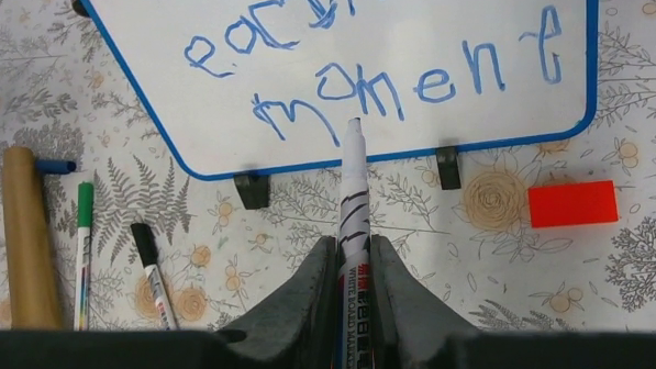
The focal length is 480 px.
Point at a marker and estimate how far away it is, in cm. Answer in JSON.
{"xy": [140, 230], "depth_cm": 40.7}
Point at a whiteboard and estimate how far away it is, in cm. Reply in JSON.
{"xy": [288, 24], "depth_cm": 28.4}
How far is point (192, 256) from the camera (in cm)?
39.5
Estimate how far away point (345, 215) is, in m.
0.146
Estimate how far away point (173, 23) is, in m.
0.298
